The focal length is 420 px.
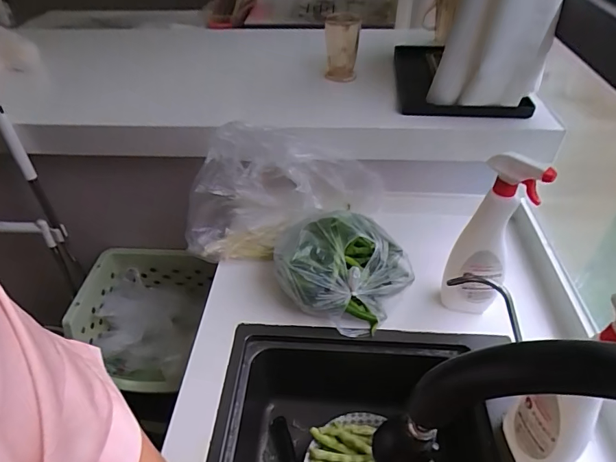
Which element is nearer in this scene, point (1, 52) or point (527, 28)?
point (527, 28)

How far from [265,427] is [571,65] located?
95.0 cm

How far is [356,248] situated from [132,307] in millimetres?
641

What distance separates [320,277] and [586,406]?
37.6cm

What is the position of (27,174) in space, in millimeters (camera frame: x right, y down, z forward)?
(-560, -113, 834)

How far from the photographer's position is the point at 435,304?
0.773 meters

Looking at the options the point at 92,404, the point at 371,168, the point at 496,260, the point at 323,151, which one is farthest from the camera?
the point at 371,168

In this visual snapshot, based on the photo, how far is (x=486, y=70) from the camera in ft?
2.494

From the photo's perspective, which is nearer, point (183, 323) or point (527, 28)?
point (527, 28)

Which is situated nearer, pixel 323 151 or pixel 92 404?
pixel 92 404

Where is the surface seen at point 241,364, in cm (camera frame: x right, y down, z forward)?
(-11.0, 22.1, 69.3)

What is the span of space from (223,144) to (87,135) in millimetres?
306

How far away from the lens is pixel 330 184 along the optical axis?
797 millimetres

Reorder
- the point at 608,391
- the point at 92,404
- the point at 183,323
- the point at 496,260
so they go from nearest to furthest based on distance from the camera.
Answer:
the point at 608,391, the point at 92,404, the point at 496,260, the point at 183,323

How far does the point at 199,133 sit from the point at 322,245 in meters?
0.292

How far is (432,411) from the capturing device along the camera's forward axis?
0.267m

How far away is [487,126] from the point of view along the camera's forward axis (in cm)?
76.5

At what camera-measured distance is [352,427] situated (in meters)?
0.737

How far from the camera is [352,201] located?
0.893 meters

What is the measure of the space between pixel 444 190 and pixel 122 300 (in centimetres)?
81.8

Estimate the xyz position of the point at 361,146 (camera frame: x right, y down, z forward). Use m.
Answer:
(0.100, -0.159, 0.785)

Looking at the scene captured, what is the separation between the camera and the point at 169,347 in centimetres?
104.8

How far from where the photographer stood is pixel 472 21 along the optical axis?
0.776m
